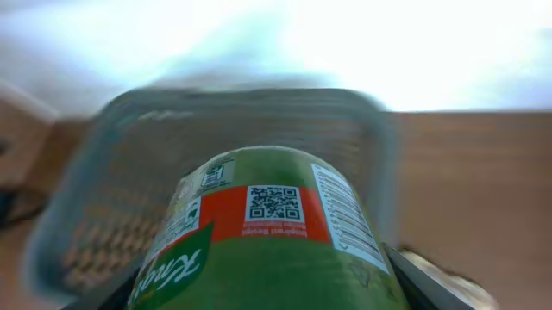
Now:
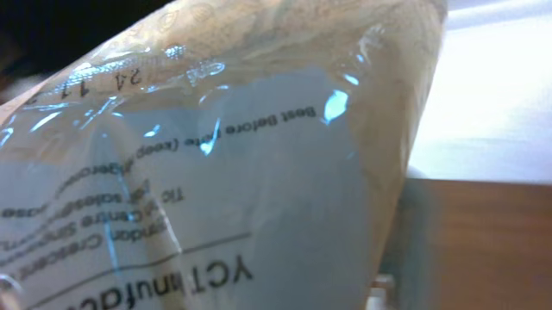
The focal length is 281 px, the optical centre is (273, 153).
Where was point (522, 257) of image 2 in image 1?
[467, 181]
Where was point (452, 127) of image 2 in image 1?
[404, 51]
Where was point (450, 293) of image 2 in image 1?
[401, 222]
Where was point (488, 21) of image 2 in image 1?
out of view
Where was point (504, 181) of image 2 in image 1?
[455, 107]
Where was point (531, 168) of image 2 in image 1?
[481, 91]
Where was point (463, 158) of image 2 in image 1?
[416, 85]
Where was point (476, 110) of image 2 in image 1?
[429, 29]
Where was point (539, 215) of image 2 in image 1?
[485, 138]
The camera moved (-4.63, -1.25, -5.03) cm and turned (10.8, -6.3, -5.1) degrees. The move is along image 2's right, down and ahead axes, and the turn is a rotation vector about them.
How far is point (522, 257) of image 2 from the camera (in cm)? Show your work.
Same point in image 1: (467, 181)
Lens distortion: small
With the camera's turn undone = (467, 181) rotated by (-10.8, 6.3, 5.1) degrees = (521, 263)
Parallax in y = 263 - 257 = 6 px, too small to triangulate
Depth ≈ 48.5 cm
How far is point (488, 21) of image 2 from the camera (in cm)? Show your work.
Same point in image 1: out of view, so can't triangulate
Depth ≈ 34.7 cm
